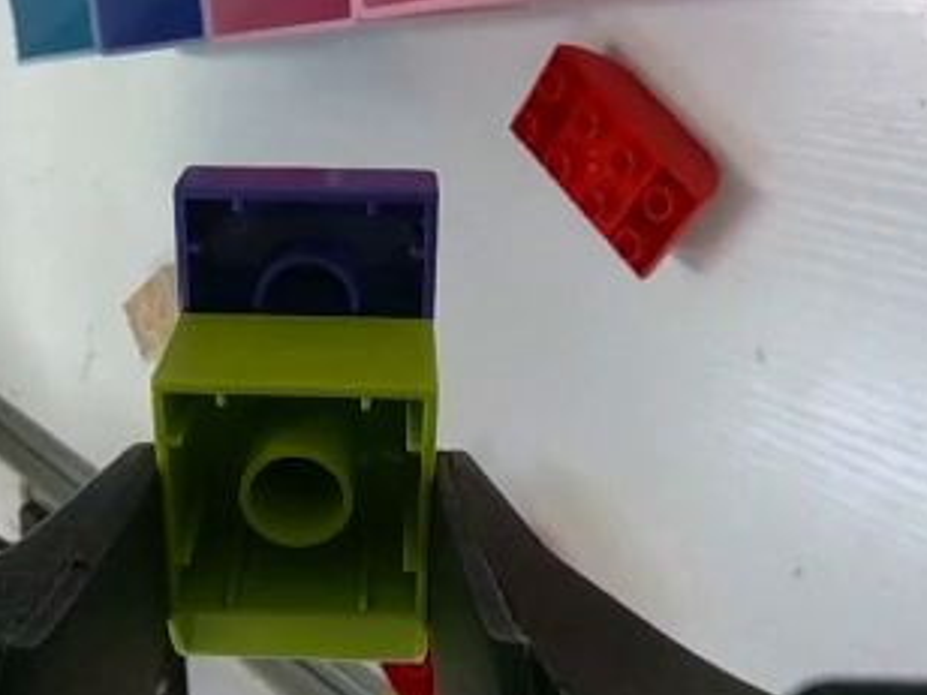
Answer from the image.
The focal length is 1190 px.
**Question:** To crop the red lego at (597, 127) out of this picture while leaving the dark purple lego at (275, 239) in, which edge, right or left, should the crop come from?
**Answer:** Right.

**Question:** Measuring each object's horizontal distance from the right edge of the image, which is farther, the red lego at (597, 127) or the lime green lego at (296, 419)?
**Answer:** The lime green lego.

**Question:** Sweeping upward from the bottom border of the picture, would the red lego at (597, 127) be reached before the dark purple lego at (275, 239)?
**Answer:** No.

**Question:** Under the convention that brightness falls off with distance from the lens in a depth image, which object shows up more dimly, the dark purple lego at (275, 239) or the red lego at (597, 127)?
**Answer:** The red lego.

**Question:** A robot reported the lime green lego at (296, 419) as the less distant object compared with the red lego at (597, 127). Was that report accurate?
**Answer:** Yes.

